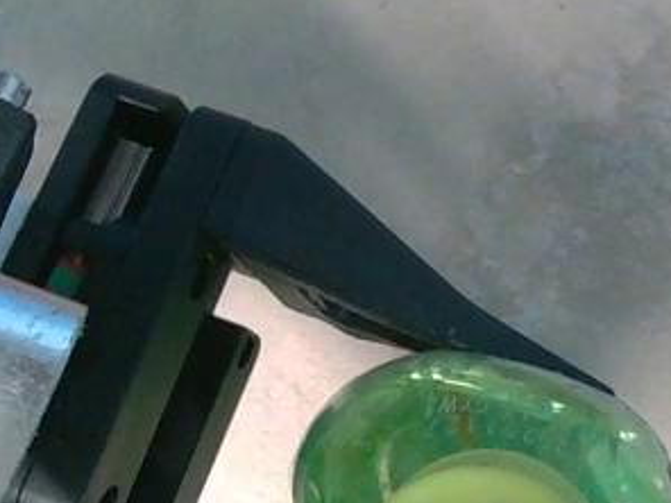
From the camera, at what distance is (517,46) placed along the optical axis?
33.1 centimetres

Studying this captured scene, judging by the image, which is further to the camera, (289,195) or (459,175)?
(459,175)

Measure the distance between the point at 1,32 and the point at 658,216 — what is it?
0.842ft

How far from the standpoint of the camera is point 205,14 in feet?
1.14

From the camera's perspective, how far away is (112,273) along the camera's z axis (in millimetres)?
146

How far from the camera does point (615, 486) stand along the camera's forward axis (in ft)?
0.42

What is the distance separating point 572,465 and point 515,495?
0.04 metres

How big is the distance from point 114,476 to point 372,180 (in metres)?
0.20

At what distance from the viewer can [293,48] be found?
34.2cm

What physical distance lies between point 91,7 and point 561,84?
0.592 feet

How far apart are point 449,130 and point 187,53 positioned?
10.3 centimetres

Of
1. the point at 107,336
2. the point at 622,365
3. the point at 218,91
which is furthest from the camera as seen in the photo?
the point at 218,91

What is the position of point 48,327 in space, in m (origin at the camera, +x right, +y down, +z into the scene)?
(-0.026, 0.007, 0.087)

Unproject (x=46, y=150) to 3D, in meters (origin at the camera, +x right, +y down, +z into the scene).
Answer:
(-0.105, -0.037, 0.347)

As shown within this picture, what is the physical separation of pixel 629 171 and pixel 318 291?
0.20 metres

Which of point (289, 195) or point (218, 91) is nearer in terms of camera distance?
point (289, 195)

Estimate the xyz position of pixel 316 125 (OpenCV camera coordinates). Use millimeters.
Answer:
(-6, -47, 336)

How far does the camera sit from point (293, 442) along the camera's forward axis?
0.32 meters

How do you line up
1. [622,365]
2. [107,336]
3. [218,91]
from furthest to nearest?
1. [218,91]
2. [622,365]
3. [107,336]

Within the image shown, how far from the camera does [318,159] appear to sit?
0.33 m

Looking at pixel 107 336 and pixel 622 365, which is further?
pixel 622 365

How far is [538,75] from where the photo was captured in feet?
1.08

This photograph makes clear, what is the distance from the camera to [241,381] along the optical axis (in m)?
0.20
